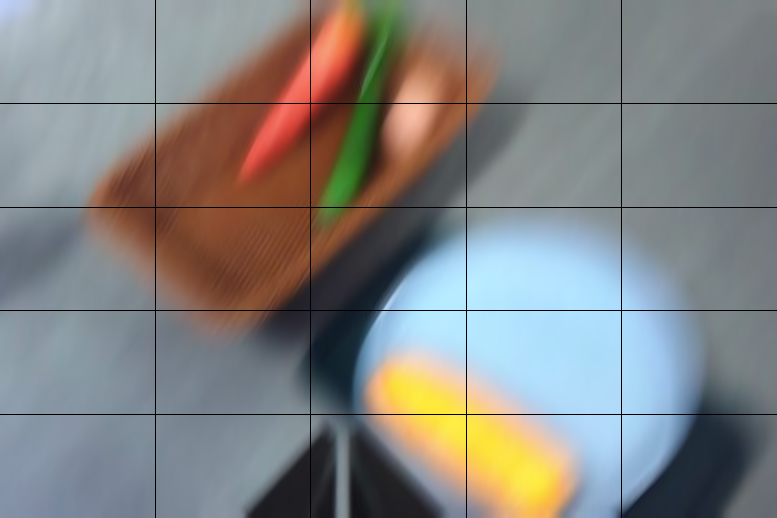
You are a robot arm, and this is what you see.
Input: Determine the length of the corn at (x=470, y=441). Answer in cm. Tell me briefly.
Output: Somewhere around 14.1 centimetres.
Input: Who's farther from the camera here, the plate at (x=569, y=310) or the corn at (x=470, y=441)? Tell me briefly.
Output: That's the plate.
